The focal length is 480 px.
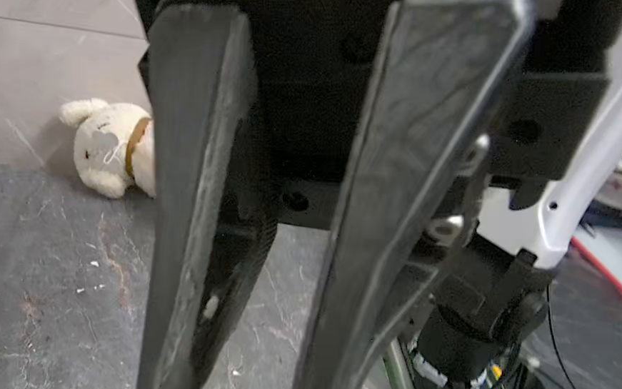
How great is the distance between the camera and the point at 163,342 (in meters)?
0.075

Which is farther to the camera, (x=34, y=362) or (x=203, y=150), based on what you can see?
(x=34, y=362)

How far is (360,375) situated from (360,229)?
0.026m

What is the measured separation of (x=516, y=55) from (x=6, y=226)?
584 millimetres

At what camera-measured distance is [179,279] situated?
0.079 metres

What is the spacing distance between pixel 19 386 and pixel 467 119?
16.11 inches

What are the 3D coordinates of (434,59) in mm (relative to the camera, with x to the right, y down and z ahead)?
(18, -20, 89)

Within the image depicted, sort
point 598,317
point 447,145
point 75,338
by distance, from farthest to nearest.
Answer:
point 598,317 > point 75,338 > point 447,145

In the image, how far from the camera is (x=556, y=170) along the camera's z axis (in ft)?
0.431

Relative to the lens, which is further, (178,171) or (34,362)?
(34,362)

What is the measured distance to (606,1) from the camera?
0.359 feet

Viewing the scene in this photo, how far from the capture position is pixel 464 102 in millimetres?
87

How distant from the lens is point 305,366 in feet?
0.239

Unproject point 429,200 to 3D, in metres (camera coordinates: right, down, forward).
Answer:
(0.017, 0.001, 0.084)

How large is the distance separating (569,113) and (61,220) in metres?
0.569

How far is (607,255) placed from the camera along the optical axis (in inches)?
31.69

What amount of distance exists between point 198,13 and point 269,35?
0.051ft

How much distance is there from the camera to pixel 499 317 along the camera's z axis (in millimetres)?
444

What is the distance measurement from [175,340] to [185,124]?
0.038 m

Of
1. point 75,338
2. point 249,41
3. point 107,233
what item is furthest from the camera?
point 107,233

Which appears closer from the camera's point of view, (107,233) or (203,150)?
(203,150)

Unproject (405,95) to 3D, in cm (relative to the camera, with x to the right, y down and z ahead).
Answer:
(1.4, -1.5, 8.8)

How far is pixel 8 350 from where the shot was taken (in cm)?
37.5
